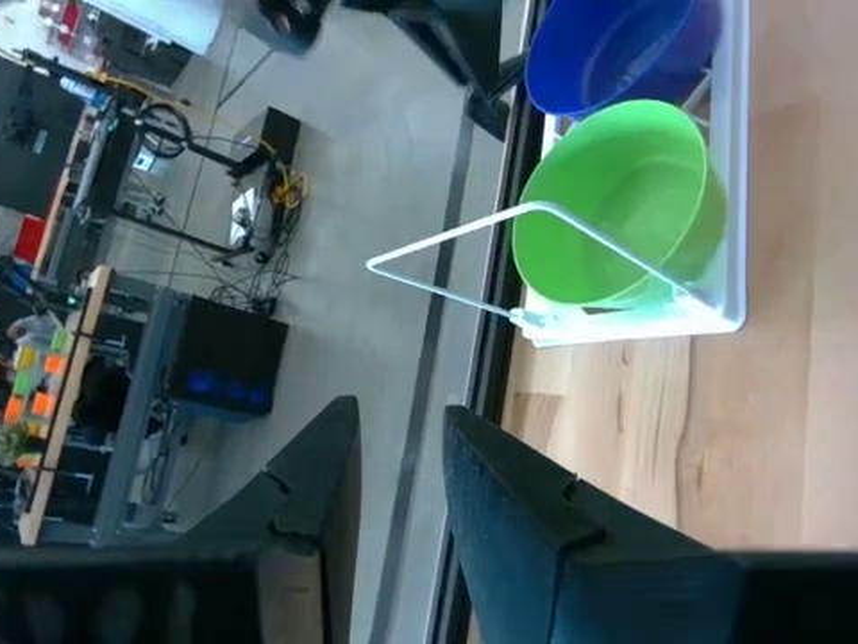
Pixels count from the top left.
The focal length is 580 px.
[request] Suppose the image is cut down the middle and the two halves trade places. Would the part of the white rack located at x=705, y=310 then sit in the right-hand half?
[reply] no
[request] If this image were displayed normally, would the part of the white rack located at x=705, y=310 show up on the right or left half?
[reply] right
